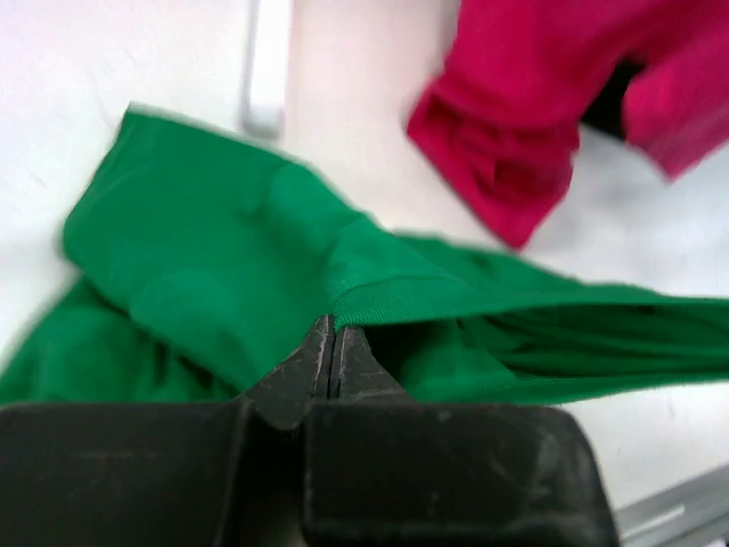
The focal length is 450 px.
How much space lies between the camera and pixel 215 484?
0.113ft

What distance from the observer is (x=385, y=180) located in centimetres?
40.0

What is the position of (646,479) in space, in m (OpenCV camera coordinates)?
(0.250, 0.173, 0.380)

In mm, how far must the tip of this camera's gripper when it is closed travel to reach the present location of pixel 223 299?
127

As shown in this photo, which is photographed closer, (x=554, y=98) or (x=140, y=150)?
(x=140, y=150)

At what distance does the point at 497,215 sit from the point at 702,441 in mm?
277

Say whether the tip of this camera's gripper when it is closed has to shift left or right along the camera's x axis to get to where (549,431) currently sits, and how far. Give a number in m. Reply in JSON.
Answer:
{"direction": "right", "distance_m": 0.020}

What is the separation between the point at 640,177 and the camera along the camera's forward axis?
469 millimetres

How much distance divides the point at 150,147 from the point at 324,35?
0.203 metres

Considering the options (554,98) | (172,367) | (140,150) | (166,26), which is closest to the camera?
(172,367)

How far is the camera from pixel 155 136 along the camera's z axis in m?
0.346

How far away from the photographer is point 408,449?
0.108ft

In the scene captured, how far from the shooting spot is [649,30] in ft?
0.968

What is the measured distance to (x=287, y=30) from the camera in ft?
1.295

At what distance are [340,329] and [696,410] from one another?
0.438 metres

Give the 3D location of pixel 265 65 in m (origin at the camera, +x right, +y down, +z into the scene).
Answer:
(-0.077, -0.182, 0.382)

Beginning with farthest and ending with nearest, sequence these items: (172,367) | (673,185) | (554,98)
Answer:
(673,185), (554,98), (172,367)

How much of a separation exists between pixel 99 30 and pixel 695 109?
445mm

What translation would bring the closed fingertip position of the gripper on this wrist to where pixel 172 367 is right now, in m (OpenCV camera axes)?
(-0.100, 0.035, 0.105)

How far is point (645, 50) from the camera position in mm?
306

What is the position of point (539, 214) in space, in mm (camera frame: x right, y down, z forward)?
(166, -57, 402)

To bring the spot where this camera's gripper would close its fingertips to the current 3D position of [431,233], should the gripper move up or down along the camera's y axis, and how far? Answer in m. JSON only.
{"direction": "up", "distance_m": 0.056}

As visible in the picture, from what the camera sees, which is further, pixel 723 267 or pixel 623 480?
pixel 723 267

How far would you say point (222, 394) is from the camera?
0.251 m

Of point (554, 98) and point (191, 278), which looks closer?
point (191, 278)

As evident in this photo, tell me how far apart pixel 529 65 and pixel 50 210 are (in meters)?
0.399

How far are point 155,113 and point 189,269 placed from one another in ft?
0.557
